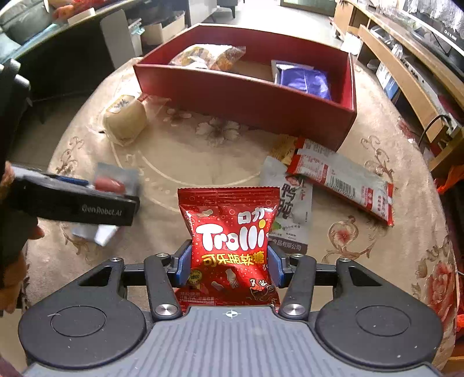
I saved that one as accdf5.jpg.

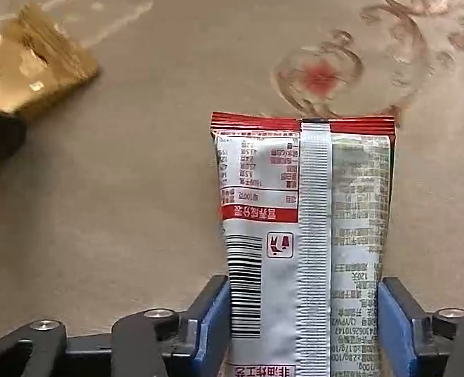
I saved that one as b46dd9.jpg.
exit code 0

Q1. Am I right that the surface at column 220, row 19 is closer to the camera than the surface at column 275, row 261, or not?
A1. no

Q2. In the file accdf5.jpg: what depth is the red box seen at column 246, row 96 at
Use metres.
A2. 0.213

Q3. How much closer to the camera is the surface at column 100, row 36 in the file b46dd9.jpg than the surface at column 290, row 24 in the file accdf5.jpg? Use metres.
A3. 1.041

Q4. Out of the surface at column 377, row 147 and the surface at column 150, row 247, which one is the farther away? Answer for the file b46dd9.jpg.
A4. surface at column 150, row 247

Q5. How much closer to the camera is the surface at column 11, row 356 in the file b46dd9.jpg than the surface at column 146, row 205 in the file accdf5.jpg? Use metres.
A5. 0.123

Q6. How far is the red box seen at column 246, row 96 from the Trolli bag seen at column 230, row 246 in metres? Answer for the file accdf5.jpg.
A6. 0.162

